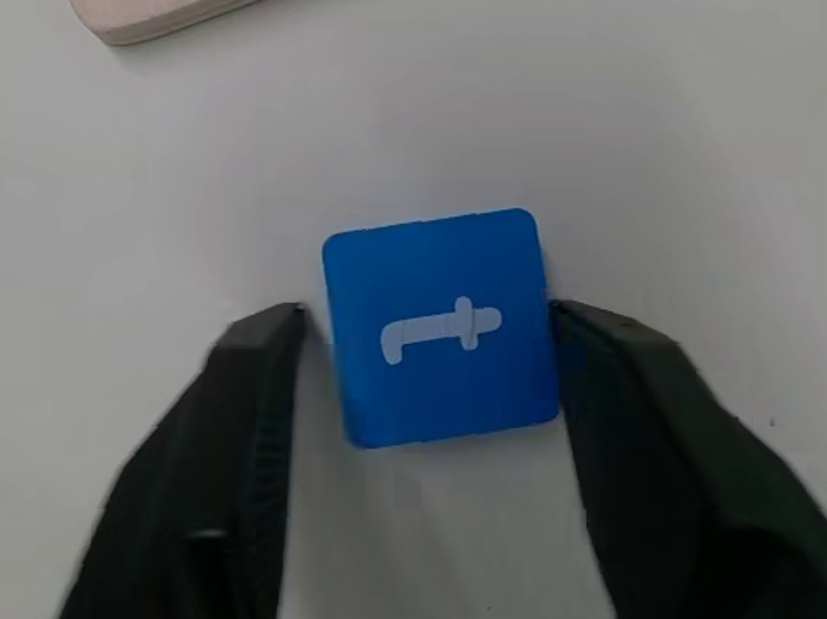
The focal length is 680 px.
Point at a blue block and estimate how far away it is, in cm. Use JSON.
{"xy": [437, 303], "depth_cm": 9.9}
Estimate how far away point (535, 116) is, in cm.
11.9
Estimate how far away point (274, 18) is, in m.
0.117
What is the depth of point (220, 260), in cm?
11.6
